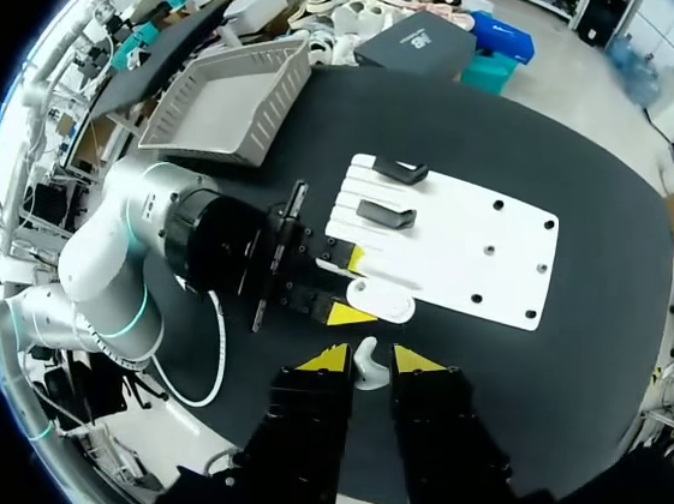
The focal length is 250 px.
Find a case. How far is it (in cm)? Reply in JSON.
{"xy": [387, 303], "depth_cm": 17.6}
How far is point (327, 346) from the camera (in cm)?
30.2
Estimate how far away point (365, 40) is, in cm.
61.2
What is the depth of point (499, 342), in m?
0.276
